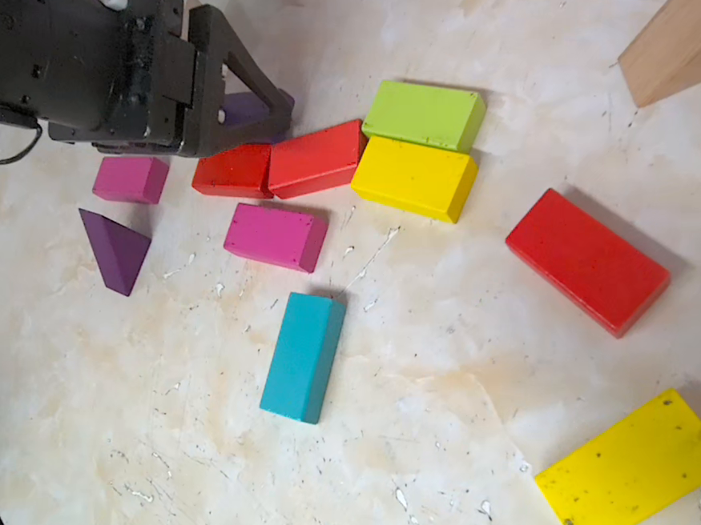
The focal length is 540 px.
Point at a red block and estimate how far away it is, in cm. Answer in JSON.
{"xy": [568, 246], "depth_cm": 23.1}
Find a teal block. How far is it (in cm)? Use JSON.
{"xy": [312, 317], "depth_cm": 28.4}
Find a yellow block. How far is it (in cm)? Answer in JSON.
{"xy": [658, 454], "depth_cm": 19.6}
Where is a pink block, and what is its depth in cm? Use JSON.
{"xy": [279, 237], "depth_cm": 30.8}
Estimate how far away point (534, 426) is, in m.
0.233
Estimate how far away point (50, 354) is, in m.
0.409
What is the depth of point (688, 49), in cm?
22.1
